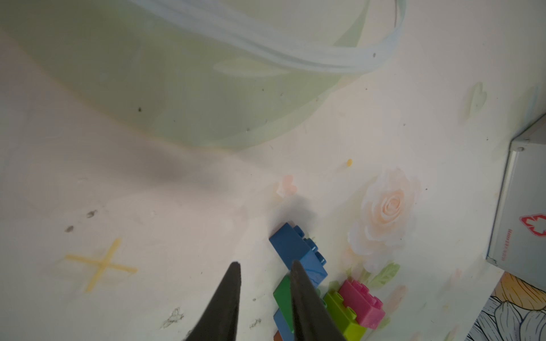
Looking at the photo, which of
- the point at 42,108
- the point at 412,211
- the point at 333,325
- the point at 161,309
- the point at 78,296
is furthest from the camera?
the point at 412,211

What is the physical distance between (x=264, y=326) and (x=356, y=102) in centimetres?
19.8

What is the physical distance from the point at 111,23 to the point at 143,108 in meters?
0.035

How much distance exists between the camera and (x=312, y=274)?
0.446 ft

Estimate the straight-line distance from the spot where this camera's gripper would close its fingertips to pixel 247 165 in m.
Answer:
0.061

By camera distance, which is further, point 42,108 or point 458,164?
point 458,164

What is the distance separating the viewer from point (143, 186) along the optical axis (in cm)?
10.5

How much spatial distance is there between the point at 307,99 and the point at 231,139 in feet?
0.194

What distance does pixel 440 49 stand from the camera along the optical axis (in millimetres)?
177

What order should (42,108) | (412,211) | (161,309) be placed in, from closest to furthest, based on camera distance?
1. (42,108)
2. (161,309)
3. (412,211)

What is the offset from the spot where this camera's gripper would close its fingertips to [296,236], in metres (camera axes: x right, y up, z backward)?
(0.021, 0.001, -0.046)

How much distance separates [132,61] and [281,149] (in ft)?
0.304

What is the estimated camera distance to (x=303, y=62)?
0.411 feet

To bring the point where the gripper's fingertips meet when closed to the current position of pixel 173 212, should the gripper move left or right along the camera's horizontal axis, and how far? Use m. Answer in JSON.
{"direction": "left", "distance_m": 0.057}

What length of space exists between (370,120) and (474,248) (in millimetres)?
377

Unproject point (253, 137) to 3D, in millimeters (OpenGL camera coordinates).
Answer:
(-9, 17, -124)

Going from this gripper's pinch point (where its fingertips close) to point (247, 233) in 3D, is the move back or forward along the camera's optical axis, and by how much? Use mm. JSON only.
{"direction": "forward", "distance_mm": 45}

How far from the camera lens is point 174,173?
110 millimetres

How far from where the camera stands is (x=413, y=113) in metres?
0.183

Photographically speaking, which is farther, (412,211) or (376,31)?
(412,211)

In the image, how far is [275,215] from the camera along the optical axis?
14.7 centimetres

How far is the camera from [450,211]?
0.267 meters

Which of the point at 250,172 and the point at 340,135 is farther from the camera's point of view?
the point at 340,135

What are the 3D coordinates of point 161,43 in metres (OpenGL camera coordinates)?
(-0.051, 0.056, -0.093)

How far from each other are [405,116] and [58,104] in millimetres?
243

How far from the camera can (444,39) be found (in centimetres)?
17.6

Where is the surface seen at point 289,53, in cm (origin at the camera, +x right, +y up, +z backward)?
(1.4, 6.5, -12.0)
